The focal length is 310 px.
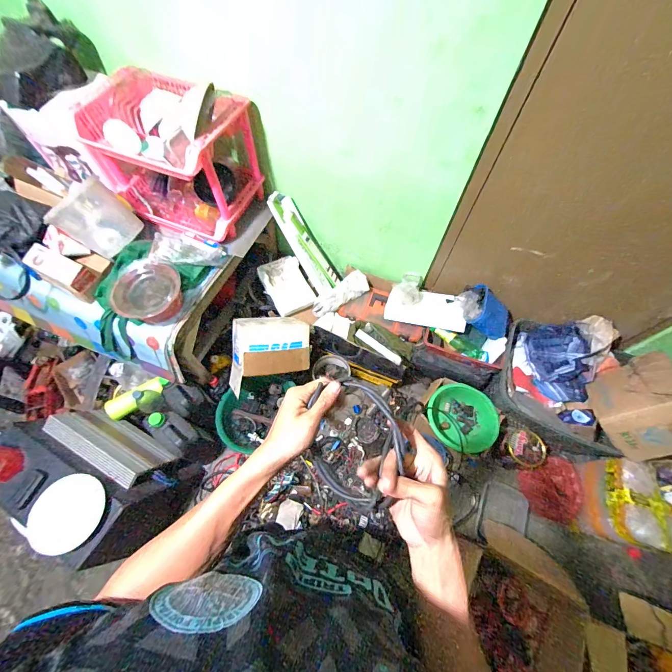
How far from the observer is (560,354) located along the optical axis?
124.1 cm

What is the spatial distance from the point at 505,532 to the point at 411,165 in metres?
1.39

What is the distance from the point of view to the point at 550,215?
3.513 feet

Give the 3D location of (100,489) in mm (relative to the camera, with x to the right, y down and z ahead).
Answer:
(-749, 486, 990)

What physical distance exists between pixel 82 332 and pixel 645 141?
1900 millimetres

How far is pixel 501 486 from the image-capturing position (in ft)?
4.12

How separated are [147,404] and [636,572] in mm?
1865

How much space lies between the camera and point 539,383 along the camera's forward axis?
1.24 meters

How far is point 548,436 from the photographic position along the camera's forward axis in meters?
1.27

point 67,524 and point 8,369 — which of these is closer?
point 67,524

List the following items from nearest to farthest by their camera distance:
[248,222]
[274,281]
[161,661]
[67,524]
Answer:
[161,661], [67,524], [248,222], [274,281]

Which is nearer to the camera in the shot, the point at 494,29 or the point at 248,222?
the point at 494,29

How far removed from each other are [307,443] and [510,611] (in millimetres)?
1331

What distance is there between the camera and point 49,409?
1.48 meters

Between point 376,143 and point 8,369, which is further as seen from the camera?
point 8,369

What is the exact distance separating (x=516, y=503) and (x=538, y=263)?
3.087 feet

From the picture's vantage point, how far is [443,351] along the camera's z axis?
1365 millimetres

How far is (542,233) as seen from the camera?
1.11 m

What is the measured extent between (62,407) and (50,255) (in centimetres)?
89.9

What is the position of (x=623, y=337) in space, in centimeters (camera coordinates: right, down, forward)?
(114.0, 0.5, 123.5)

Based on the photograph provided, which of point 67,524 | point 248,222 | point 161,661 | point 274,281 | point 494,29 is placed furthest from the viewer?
point 274,281

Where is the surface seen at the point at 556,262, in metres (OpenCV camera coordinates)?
(0.813, -0.270, 1.153)

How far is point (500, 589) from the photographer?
117.6 cm
